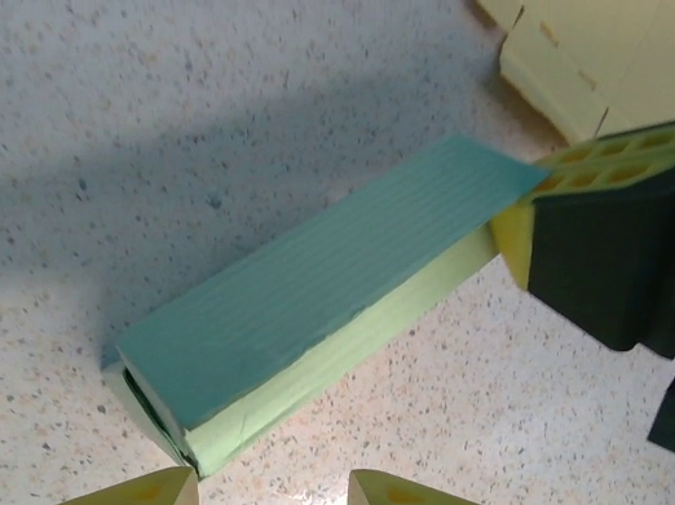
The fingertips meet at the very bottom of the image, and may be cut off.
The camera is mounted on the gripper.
Should the TCP slide left or right to align with the paper box at (318,304)?
A) right B) left
=> A
The paper box at (318,304) — how far ahead of the fingertips along the approach axis?
A) 0.058 m B) 0.123 m
=> A
